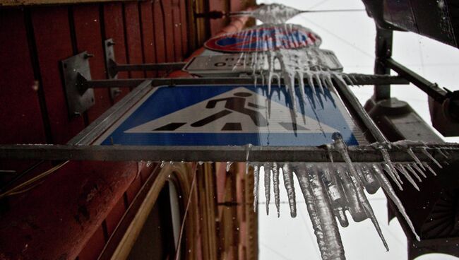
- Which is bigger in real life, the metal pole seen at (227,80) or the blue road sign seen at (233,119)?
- the metal pole
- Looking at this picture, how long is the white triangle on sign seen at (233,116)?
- ~0.60 m
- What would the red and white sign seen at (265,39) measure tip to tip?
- ~0.64 m
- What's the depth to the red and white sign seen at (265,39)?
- ~3.12 m
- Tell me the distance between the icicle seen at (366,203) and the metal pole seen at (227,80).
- ~0.73 m
